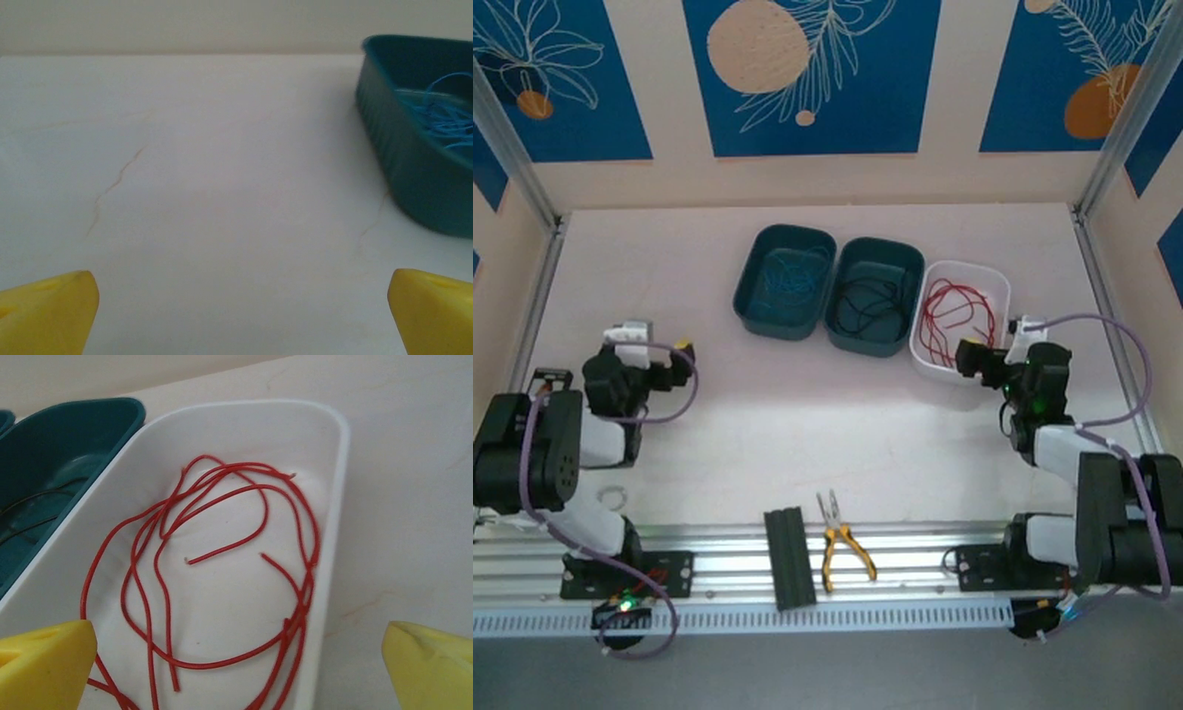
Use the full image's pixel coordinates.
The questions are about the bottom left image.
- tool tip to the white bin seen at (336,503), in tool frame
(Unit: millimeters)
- 48mm right, 21mm up and 67mm forward to reach the white bin seen at (336,503).
